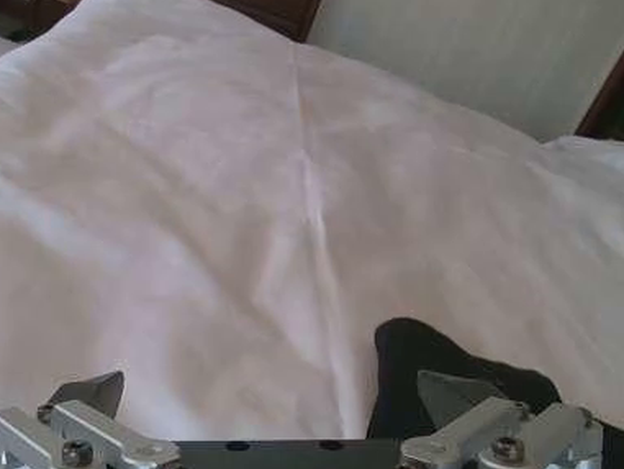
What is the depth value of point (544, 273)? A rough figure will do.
Roughly 58 cm.
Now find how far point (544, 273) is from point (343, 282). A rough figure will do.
Roughly 26 cm.
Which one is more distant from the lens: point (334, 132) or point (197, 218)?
Point (334, 132).
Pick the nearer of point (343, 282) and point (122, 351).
Point (122, 351).
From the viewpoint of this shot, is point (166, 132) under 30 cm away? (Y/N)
N.
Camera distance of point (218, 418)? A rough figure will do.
Roughly 26 cm.
